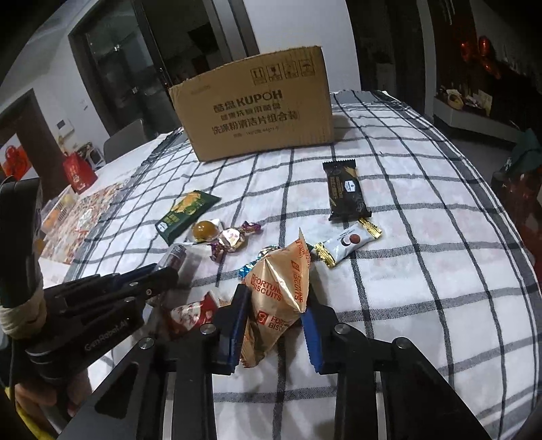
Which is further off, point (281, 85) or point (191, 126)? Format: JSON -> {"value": "point (191, 126)"}
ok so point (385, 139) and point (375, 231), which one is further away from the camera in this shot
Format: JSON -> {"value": "point (385, 139)"}
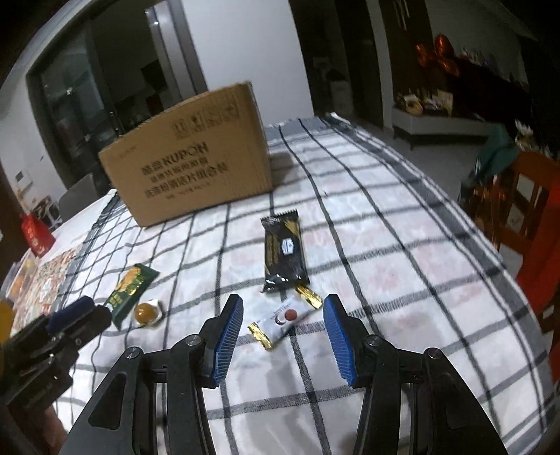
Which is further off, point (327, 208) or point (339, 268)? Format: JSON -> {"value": "point (327, 208)"}
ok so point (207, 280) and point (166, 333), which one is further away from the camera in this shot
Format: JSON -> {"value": "point (207, 280)"}
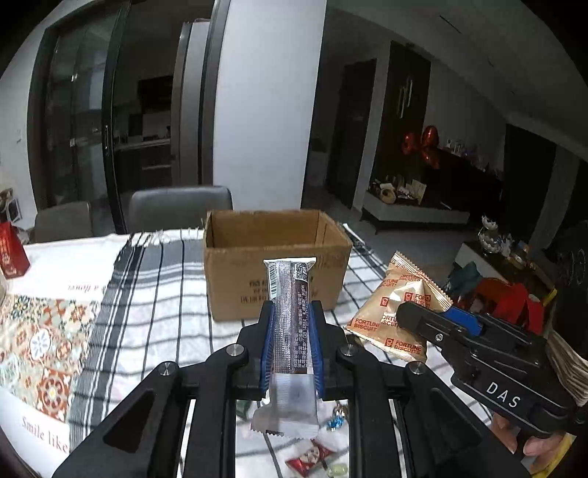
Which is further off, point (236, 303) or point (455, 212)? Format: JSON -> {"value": "point (455, 212)"}
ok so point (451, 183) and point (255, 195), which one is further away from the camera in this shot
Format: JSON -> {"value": "point (451, 183)"}
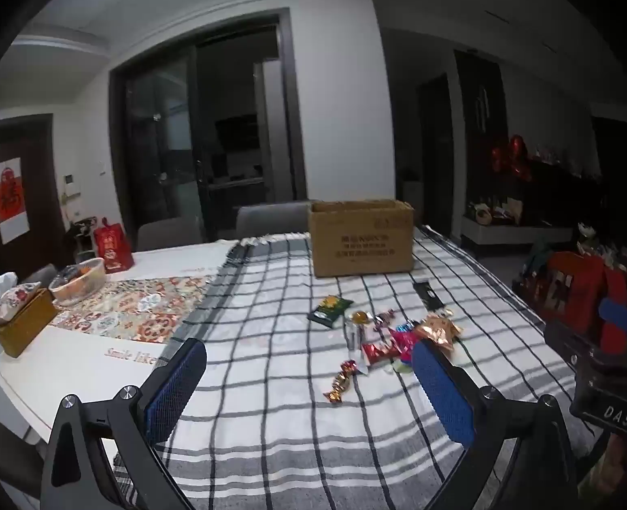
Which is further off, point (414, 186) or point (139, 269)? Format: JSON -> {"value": "point (414, 186)"}
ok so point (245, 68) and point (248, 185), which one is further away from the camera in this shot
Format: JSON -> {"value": "point (248, 185)"}
